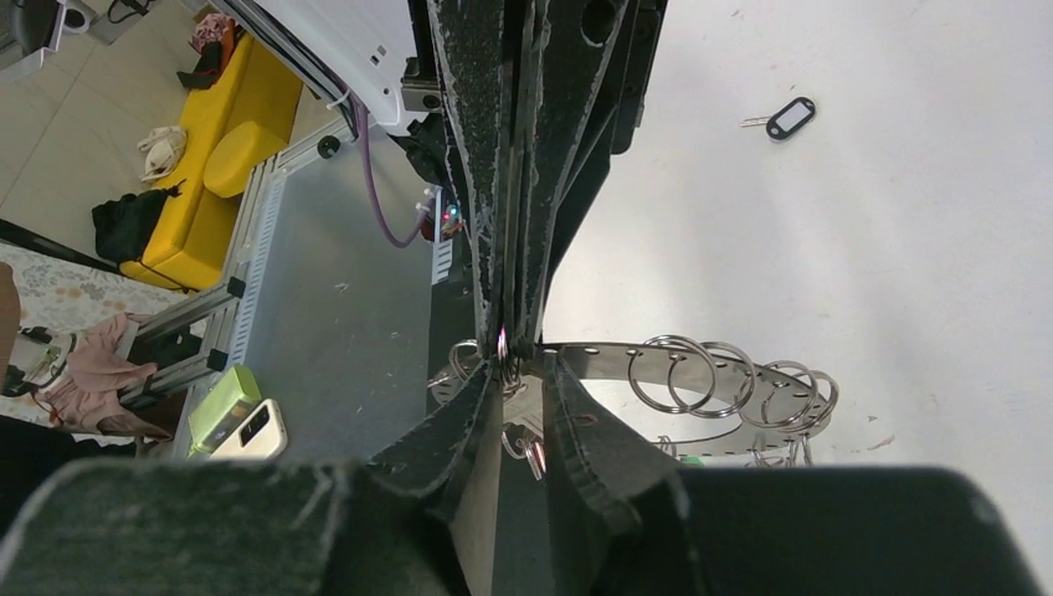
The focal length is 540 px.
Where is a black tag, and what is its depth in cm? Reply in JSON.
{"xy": [790, 118], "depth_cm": 46.1}
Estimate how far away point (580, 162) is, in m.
0.156
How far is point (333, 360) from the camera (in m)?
0.645
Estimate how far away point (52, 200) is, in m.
2.170
